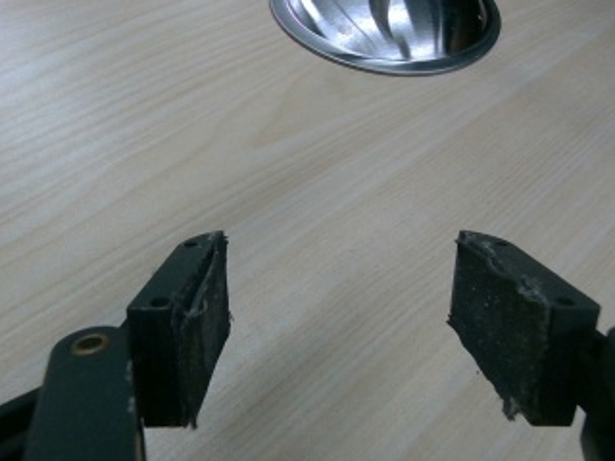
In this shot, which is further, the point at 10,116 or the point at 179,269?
the point at 10,116

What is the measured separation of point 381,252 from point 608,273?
91 mm

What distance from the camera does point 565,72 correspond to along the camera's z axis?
0.769 ft

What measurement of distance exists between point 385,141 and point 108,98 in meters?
0.14

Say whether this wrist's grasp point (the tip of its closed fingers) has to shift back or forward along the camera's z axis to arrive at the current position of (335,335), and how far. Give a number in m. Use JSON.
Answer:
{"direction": "forward", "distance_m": 0.035}

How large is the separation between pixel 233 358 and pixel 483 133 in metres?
0.16

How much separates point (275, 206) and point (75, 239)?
0.08m

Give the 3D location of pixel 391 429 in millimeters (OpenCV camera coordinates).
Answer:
(27, 64, 133)

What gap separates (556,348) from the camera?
6.7 centimetres

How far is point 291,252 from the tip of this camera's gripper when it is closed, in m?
0.06

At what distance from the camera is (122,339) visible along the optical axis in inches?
2.60

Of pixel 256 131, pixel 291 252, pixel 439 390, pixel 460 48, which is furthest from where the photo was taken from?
pixel 460 48

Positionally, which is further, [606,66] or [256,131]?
[606,66]

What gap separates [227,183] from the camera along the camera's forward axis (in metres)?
0.18

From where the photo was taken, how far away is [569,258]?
169 millimetres

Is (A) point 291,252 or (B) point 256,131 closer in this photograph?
(A) point 291,252

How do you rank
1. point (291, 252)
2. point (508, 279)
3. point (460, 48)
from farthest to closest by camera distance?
point (460, 48) → point (291, 252) → point (508, 279)

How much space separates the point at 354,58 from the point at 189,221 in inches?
5.15

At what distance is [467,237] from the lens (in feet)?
0.30

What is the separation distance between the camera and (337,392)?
138mm

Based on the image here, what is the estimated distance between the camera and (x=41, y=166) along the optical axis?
185mm

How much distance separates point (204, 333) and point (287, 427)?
7.0cm

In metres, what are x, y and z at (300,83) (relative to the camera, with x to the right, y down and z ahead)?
(-0.004, -0.078, 0.220)

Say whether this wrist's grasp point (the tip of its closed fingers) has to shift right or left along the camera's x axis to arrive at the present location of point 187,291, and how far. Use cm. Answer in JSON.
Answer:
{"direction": "left", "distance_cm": 3.1}

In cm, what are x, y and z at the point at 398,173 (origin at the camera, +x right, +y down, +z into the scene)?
(4.1, -2.6, 19.0)

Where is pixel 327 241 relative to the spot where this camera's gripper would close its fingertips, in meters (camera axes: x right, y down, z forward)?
(-0.001, -0.003, 0.056)

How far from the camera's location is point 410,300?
6.18 inches
